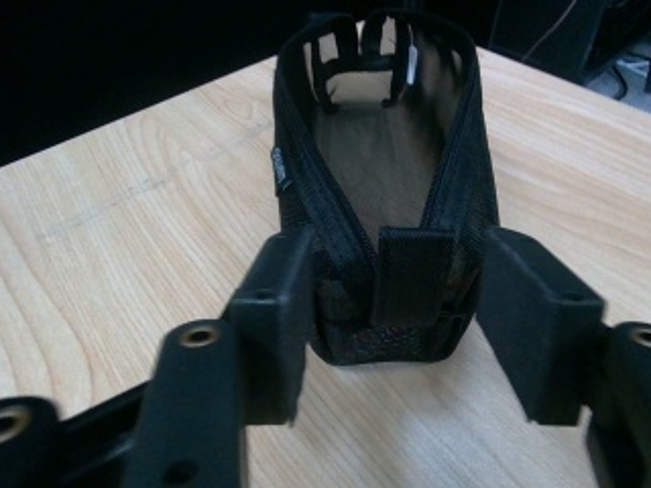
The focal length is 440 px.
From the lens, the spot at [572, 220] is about twenty-two centimetres away.
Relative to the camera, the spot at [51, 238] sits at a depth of twenty-four centimetres.
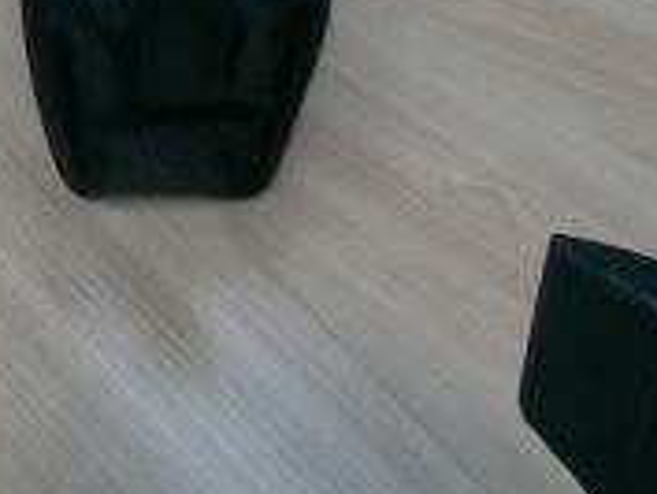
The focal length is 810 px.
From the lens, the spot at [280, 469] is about seventeen centimetres away.
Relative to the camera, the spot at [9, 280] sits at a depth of nineteen centimetres.
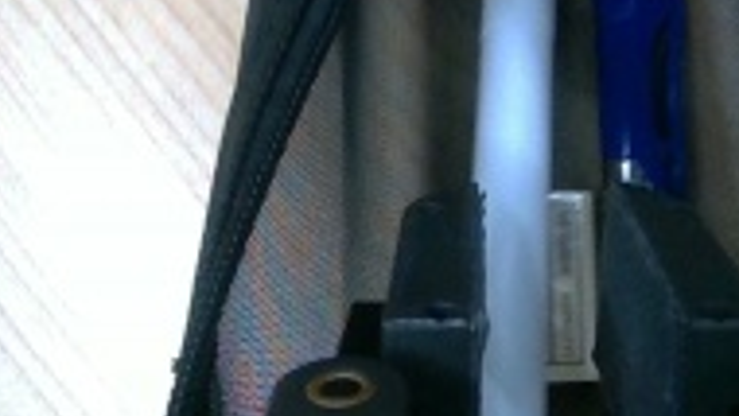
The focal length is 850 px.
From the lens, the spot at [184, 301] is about seventeen centimetres away.
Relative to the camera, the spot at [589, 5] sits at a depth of sixteen centimetres.
